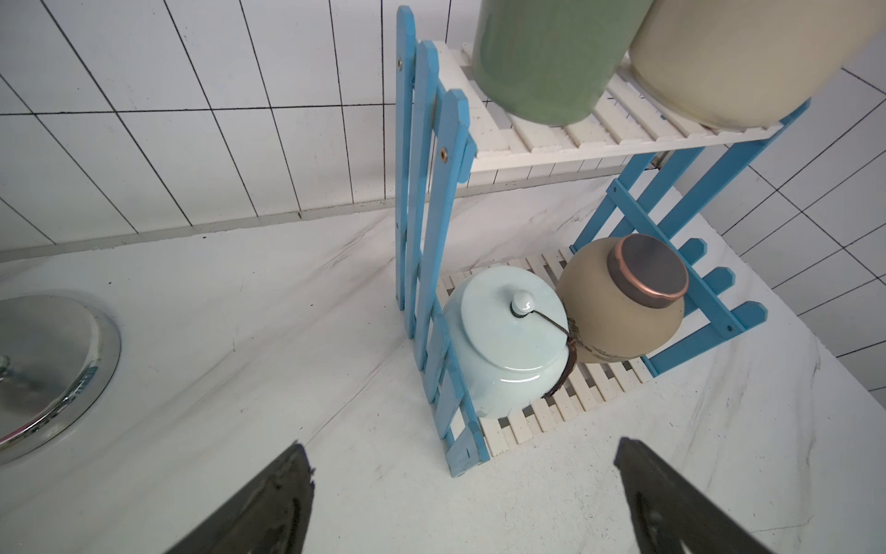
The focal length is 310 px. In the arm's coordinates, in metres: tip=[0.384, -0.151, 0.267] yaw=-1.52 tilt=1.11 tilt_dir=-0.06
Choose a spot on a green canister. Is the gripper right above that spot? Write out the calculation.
Green canister: at (552, 47)
Spot straight below the gripper: (402, 498)
Error right in the image ~ 0.032 m
Error up in the image ~ 0.146 m
Image right, in the arm's axes = (cos(yaw), sin(yaw)) = (cos(-1.52), sin(-1.52)) = (0.051, -0.999)
Image up, in the arm's axes = (-sin(yaw), cos(yaw)) = (0.999, 0.051)
Move = error right * image right + error up * image up = 0.032 * (0.051, -0.999) + 0.146 * (0.999, 0.051) = (0.147, -0.025) m
Goal = tip + move = (0.384, -0.151) + (0.147, -0.025) = (0.531, -0.176) m
Distance to move = sqrt(0.147**2 + (-0.025)**2) = 0.149 m
Lined up (within 0.02 m)? 0.149 >= 0.02, so no
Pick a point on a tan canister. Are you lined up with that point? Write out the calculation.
Tan canister: at (730, 60)
Spot straight below the gripper: (402, 498)
Error right in the image ~ 0.135 m
Error up in the image ~ 0.167 m
Image right, in the arm's axes = (cos(yaw), sin(yaw)) = (cos(-1.52), sin(-1.52)) = (0.051, -0.999)
Image up, in the arm's axes = (-sin(yaw), cos(yaw)) = (0.999, 0.051)
Move = error right * image right + error up * image up = 0.135 * (0.051, -0.999) + 0.167 * (0.999, 0.051) = (0.174, -0.126) m
Goal = tip + move = (0.384, -0.151) + (0.174, -0.126) = (0.558, -0.277) m
Distance to move = sqrt(0.174**2 + (-0.126)**2) = 0.215 m
Lined up (within 0.02 m)? 0.215 >= 0.02, so no
